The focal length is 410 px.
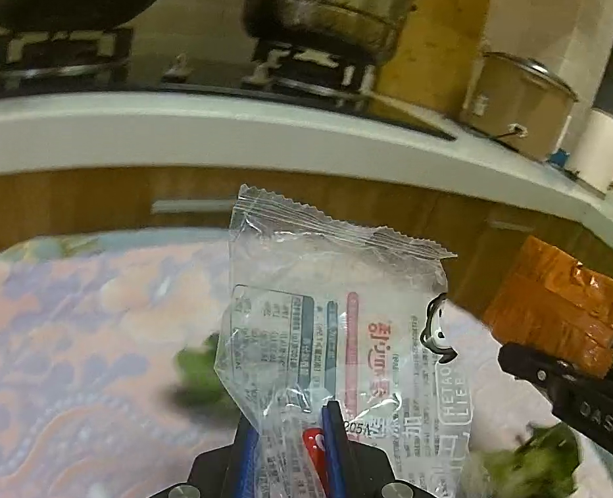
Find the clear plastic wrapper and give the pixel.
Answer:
(333, 330)

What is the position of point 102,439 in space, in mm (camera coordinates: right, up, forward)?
(-105, -93, 170)

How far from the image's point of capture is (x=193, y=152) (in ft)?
1.150

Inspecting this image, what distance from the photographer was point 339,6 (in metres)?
0.537

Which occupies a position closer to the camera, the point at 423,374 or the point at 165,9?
the point at 423,374

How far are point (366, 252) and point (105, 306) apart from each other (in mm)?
185

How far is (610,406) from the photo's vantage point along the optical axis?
4.53 inches

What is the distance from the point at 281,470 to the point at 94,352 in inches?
6.54

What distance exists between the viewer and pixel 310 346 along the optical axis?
0.412 ft

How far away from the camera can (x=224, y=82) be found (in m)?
0.455

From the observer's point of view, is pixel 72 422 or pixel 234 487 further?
pixel 72 422

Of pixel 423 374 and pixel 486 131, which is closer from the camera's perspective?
pixel 423 374

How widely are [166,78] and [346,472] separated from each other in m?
0.448

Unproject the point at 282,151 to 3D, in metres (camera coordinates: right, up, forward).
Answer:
(-0.023, 0.096, 0.389)

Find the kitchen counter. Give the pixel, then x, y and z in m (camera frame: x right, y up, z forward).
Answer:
(160, 136), at (-0.124, 0.102, 0.328)

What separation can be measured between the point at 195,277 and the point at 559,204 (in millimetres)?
673

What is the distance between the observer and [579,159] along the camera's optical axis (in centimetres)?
93.6

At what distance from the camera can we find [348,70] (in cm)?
71.1

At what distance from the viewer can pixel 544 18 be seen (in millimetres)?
1007
